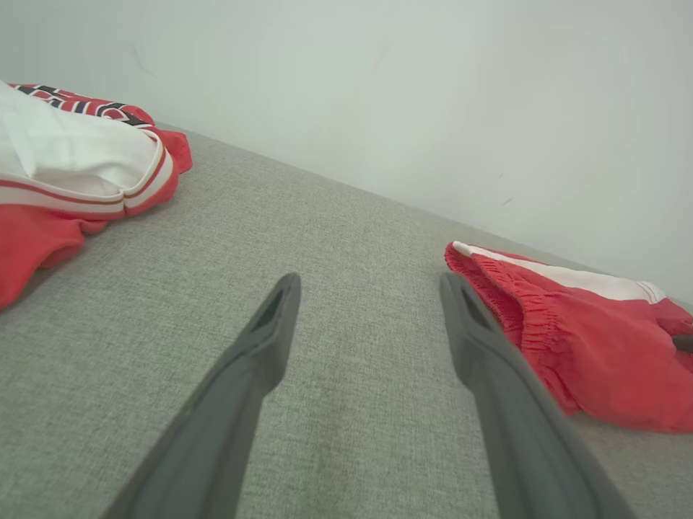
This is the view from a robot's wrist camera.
**what is distance between the spot at (562, 386) and the pale wall at pixel (408, 86)
(Unit: m) Leave out the unit.**
0.433

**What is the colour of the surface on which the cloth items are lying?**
The surface is grey.

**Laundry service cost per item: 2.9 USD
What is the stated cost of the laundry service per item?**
2.9 USD

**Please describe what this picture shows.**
The picture shows two gripper fingers above a grey fabric-like surface, with red and white cloth items lying on the left and right and a pale wall behind them.

**What's the z-distance of the pale wall at pixel (408, 86) from the camera, in m? Leave out the unit.**
0.493

**distance from camera to the garment at pixel (596, 353), in m? Leave out the unit.**
0.203

**How much distance separates the camera from the spot at (562, 386), in m? Leave out the unit.**
0.210

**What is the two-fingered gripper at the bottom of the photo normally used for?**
It is normally used for grasping and holding objects.

